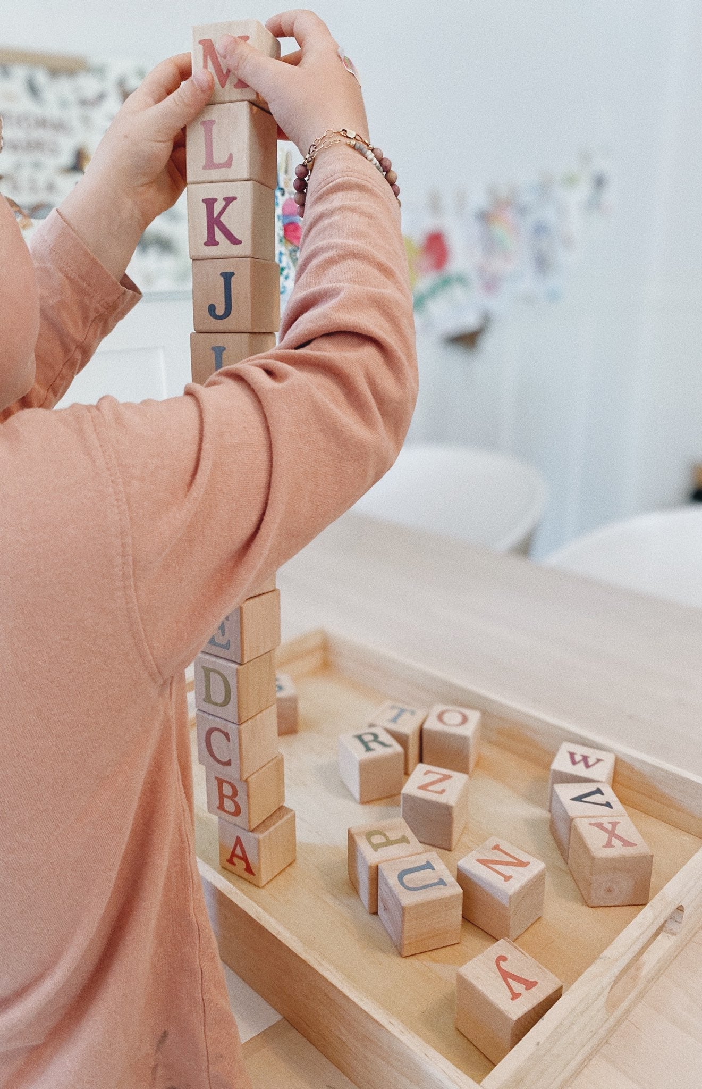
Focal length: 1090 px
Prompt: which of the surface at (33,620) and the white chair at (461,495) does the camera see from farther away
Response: The white chair at (461,495), by depth.

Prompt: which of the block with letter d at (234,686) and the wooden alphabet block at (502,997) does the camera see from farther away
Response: The block with letter d, by depth.

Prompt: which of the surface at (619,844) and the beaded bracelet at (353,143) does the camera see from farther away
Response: The surface at (619,844), by depth.

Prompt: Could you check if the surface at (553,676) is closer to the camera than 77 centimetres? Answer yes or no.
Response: No.

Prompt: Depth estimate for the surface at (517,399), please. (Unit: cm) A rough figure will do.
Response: Looks like 288 centimetres.

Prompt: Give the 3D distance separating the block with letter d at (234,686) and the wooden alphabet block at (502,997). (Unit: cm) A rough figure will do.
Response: My estimate is 23 centimetres.

